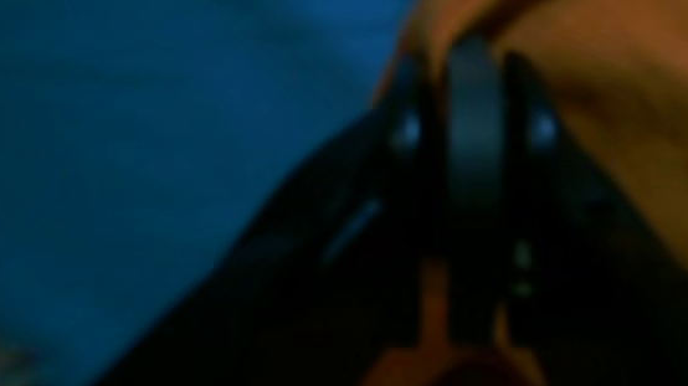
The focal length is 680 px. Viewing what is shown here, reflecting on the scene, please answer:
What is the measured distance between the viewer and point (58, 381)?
227 mm

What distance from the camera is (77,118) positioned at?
209 millimetres

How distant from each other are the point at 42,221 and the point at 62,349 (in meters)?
0.04

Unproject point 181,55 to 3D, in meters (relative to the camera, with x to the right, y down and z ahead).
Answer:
(-0.044, -0.039, 0.199)

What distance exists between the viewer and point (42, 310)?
22.3 centimetres

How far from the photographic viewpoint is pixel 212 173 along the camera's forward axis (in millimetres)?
203

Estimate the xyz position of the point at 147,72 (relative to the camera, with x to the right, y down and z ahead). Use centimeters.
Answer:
(-5.4, -3.4, 20.3)

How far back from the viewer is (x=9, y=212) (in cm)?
21.9

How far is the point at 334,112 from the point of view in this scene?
19.1 centimetres

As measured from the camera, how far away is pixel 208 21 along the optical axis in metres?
0.20

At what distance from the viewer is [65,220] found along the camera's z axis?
21.6cm

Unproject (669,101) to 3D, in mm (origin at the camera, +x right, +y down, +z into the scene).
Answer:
(80, -22, 154)

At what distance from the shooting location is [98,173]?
0.693 ft
